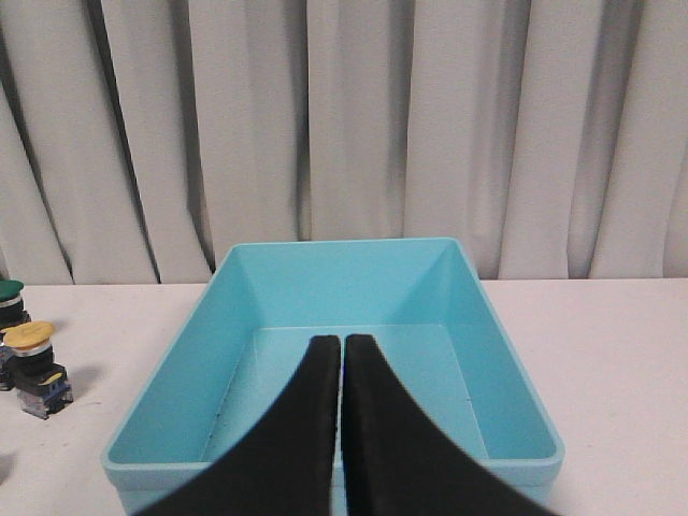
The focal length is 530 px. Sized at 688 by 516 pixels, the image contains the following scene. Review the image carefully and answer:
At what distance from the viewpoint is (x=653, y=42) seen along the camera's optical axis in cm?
53.2

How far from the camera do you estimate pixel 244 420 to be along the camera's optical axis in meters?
0.441

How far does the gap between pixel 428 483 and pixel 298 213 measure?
23.90 inches

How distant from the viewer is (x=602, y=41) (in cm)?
55.1

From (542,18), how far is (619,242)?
0.918 ft

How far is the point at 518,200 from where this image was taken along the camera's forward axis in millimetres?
626

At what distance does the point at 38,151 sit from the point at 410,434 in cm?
69.4

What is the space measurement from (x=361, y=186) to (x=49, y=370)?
371 mm

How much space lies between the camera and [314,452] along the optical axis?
70mm

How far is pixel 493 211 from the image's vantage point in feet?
2.157

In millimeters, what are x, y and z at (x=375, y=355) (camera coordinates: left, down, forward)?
(-7, 21, 102)

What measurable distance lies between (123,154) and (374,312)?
13.87 inches

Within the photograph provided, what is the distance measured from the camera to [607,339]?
55.8cm

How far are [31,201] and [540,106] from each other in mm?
610

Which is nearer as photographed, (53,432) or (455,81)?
(53,432)

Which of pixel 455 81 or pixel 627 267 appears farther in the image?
pixel 627 267

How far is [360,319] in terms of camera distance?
1.881 feet

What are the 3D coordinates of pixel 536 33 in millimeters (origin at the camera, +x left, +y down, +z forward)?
(-199, -215, 541)

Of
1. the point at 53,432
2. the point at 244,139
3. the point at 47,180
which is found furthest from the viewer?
the point at 47,180

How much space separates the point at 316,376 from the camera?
9.2 centimetres

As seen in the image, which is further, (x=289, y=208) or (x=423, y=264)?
(x=289, y=208)

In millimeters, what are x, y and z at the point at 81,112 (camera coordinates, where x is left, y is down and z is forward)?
(292, -150, 601)

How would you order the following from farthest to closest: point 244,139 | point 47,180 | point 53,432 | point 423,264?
point 47,180 > point 244,139 > point 423,264 > point 53,432
